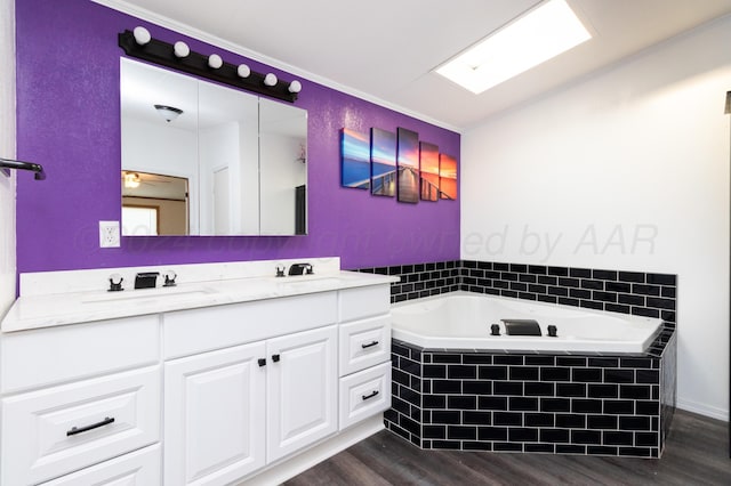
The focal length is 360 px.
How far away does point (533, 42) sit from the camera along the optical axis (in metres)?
2.48

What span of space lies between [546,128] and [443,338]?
2085 millimetres

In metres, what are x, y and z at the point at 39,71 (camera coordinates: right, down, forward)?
(-1.34, -0.71, 1.46)

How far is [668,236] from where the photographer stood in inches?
96.1

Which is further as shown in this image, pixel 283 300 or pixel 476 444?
pixel 476 444

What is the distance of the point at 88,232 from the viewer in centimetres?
158

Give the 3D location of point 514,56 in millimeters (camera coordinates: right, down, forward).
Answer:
(1086, -1361, 2596)

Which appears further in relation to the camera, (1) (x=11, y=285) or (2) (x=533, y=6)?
(2) (x=533, y=6)

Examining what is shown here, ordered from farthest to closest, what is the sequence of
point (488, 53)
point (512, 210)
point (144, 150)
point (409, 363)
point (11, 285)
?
1. point (512, 210)
2. point (488, 53)
3. point (409, 363)
4. point (144, 150)
5. point (11, 285)

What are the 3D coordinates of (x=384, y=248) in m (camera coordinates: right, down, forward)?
(0.15, 0.04, 2.88)

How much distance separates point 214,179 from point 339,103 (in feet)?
3.60

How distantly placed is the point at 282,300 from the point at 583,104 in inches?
107

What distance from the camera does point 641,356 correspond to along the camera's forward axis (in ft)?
6.17

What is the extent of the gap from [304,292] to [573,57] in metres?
2.45

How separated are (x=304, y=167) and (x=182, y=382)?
4.68 ft

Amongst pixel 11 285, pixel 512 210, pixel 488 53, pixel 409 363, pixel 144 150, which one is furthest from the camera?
pixel 512 210

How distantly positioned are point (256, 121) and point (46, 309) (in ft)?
4.43

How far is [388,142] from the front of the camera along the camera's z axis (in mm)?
2848

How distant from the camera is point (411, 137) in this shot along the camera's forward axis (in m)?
3.03

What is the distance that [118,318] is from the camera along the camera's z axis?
1204 mm

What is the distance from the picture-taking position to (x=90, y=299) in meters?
1.45

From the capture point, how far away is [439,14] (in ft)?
6.31

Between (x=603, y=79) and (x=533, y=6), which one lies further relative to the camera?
(x=603, y=79)
